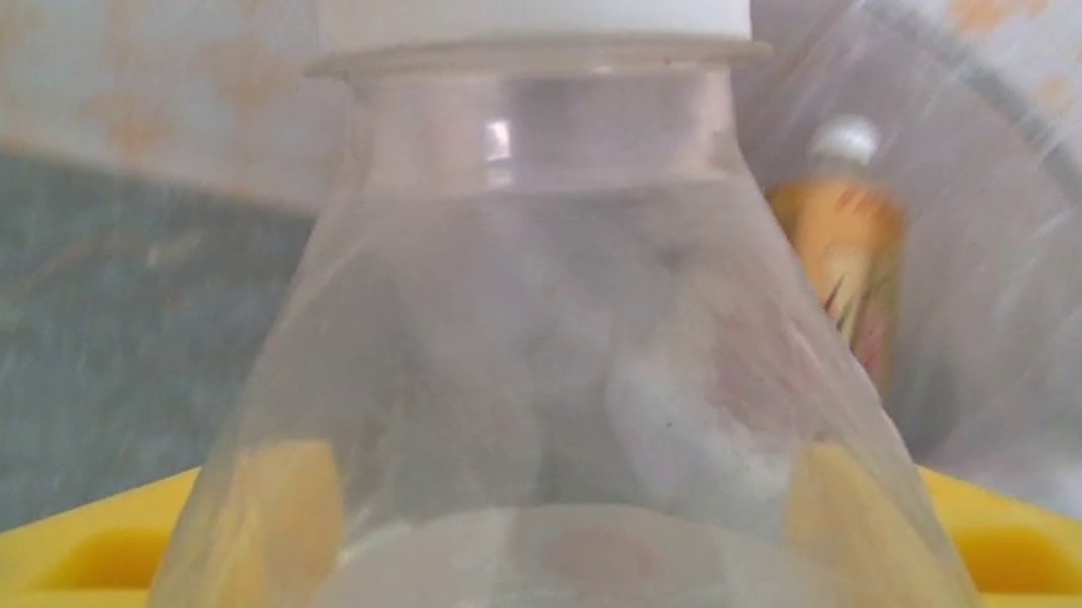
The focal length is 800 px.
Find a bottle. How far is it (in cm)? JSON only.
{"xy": [840, 222], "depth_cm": 34.7}
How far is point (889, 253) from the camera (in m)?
0.350
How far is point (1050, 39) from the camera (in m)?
0.414
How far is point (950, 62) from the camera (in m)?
0.359
